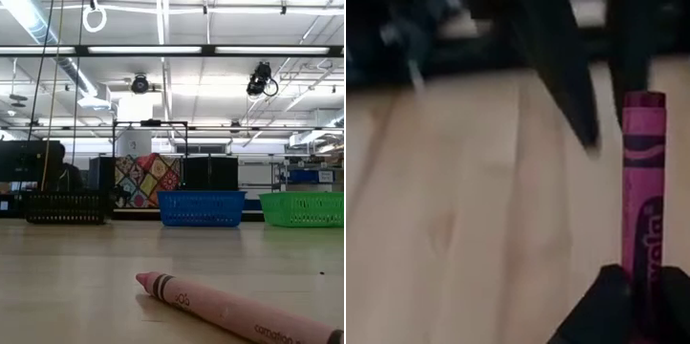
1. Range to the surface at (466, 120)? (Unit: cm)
Around 53.8 centimetres.
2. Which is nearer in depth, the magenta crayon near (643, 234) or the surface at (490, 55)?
The magenta crayon near (643, 234).
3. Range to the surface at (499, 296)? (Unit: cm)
Around 35.6 centimetres.
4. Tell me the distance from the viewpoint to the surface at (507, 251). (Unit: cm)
Around 38.7 centimetres.
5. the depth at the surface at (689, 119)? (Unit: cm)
Around 48.1 centimetres.
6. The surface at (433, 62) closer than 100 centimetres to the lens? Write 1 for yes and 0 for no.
1
